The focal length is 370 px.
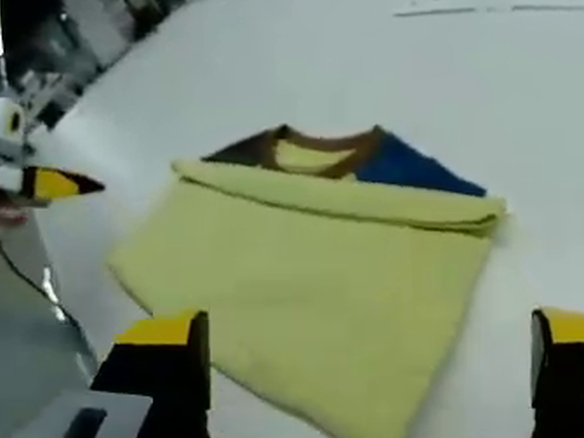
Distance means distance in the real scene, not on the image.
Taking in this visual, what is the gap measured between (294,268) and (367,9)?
18.15 inches

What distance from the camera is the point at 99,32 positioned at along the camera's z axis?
570.1cm

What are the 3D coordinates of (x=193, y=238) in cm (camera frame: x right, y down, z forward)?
(-9.7, 2.2, 35.4)

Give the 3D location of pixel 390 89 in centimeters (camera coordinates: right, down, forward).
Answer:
(9.8, -13.2, 35.0)

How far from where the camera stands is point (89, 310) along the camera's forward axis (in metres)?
0.394

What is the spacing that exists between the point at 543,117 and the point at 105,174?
687mm

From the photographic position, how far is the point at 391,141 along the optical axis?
0.955 ft

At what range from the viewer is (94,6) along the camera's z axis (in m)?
5.432

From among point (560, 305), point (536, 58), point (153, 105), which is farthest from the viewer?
point (153, 105)

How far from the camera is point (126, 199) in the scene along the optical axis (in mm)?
516

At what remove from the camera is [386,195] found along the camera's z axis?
25.7 cm

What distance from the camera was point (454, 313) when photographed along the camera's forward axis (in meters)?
0.188

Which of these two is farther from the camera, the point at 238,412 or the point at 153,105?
the point at 153,105

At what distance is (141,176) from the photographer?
531 millimetres

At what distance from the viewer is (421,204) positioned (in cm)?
23.6

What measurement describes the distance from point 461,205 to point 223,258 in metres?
0.198

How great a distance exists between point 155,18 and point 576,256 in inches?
305.35

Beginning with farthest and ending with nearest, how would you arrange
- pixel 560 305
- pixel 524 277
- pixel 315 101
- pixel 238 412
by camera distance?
1. pixel 315 101
2. pixel 238 412
3. pixel 524 277
4. pixel 560 305

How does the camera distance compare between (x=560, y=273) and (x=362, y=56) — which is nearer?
(x=560, y=273)

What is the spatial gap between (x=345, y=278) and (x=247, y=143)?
0.225 meters

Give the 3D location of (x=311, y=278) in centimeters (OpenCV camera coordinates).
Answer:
(1.3, 4.2, 25.6)

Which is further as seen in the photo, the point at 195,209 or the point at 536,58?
the point at 195,209

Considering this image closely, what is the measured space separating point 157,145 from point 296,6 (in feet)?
1.407
